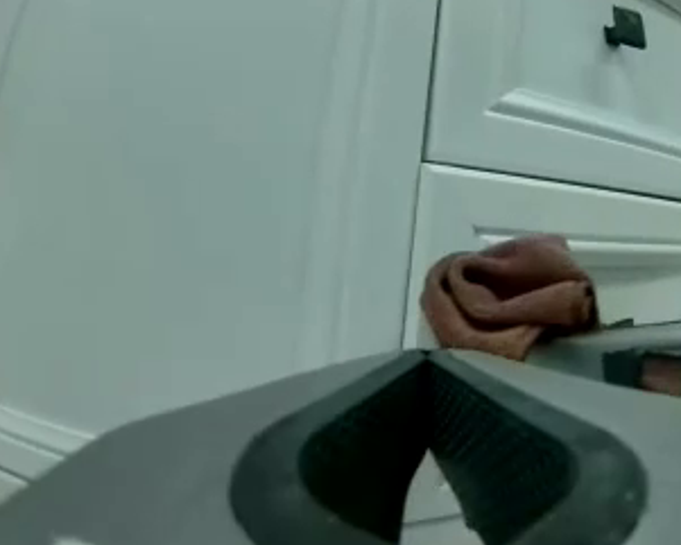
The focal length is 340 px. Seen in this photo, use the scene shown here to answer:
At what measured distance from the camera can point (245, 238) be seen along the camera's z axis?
6.68 inches

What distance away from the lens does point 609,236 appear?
0.177 m

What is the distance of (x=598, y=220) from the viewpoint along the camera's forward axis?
0.569 ft

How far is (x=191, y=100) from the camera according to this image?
6.03 inches

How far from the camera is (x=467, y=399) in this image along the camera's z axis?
9.2 cm

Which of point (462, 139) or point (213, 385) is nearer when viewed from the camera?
point (462, 139)

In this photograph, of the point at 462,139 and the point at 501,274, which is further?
the point at 462,139

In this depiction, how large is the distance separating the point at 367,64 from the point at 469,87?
5.8 cm

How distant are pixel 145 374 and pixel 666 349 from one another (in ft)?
0.739

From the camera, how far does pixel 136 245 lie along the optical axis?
0.168 metres

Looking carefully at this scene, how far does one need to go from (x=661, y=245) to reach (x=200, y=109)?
1.029 ft

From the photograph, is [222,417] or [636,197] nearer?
[222,417]

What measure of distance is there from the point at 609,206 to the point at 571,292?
123mm

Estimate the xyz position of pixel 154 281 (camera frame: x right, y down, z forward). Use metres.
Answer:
(-0.094, 0.008, 0.173)

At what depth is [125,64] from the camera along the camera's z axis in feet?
0.478

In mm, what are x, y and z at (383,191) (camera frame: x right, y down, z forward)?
(21, -40, 164)

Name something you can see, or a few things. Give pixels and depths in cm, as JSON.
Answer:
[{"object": "cloth", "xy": [505, 292], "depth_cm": 12.6}]

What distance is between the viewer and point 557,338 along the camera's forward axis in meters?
0.108
